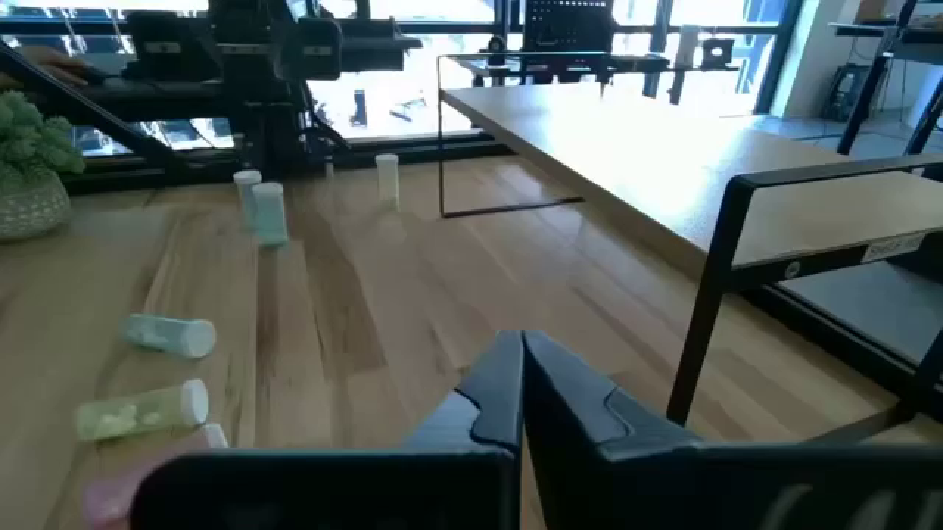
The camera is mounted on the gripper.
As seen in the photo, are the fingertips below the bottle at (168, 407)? No.
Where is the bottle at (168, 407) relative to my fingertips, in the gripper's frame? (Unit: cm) Left by 19.9 cm, down by 12.4 cm and forward by 14.0 cm.
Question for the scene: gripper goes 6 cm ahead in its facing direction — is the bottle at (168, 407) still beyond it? Yes.
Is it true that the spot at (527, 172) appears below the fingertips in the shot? No.
